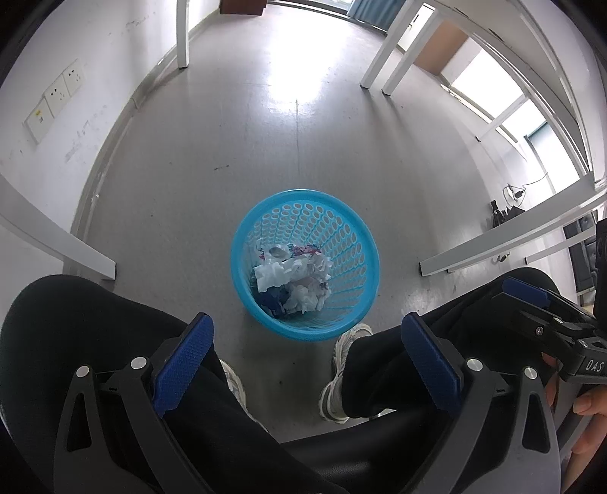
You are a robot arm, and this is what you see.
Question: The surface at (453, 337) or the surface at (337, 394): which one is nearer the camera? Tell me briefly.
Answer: Closer: the surface at (453, 337)

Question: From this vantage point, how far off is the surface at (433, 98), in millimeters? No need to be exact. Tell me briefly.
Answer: Close to 1417 millimetres.

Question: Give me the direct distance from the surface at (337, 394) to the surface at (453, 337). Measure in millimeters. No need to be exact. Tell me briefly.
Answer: approx 364 millimetres

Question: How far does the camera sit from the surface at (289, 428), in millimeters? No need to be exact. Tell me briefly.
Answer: Around 496 millimetres.

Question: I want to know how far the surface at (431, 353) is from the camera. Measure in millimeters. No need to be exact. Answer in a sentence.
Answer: The surface at (431, 353) sits about 79 millimetres away.

